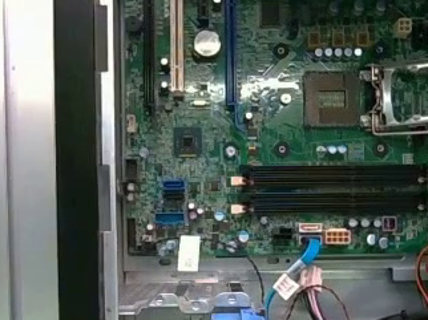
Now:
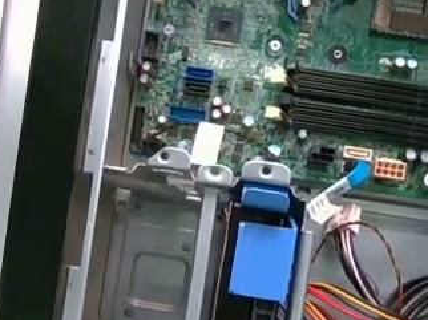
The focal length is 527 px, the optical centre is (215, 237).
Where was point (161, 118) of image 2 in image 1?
[149, 226]
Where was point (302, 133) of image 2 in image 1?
[263, 219]
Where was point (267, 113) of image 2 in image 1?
[233, 210]
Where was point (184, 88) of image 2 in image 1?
[163, 197]
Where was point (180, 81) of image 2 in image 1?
[159, 192]
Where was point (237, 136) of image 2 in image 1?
[212, 227]
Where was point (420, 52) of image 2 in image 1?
[348, 136]
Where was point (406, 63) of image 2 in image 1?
[337, 149]
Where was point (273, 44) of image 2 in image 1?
[228, 150]
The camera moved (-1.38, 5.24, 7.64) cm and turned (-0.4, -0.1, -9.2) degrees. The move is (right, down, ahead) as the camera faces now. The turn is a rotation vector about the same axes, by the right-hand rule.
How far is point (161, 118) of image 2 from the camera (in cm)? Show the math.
Same point in image 1: (149, 226)
Lens distortion: small
Without the rotation = (149, 226) rotated by (0.4, 0.1, 9.2) degrees = (153, 212)
Parallax in y = 212 - 118 = 94 px
Pixels from centre = 212 - 237 = -25 px
Depth = (focal length × move down - pixels from centre × move ahead) / parallax = (527 × 5.24 - (-25) × 7.64) / 94 = (2761.48 - (-191)) / 94 = 2952.48 / 94 = 31.4 cm
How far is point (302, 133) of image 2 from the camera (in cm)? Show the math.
Same point in image 1: (263, 219)
Lens distortion: small
Without the rotation = (263, 219) rotated by (0.4, 0.1, 9.2) degrees = (266, 223)
Parallax in y = 223 - 133 = 90 px
Pixels from centre = 223 - 237 = -14 px
Depth = (focal length × move down - pixels from centre × move ahead) / parallax = (527 × 5.24 - (-14) × 7.64) / 90 = (2761.48 - (-106.96)) / 90 = 2868.44 / 90 = 31.9 cm
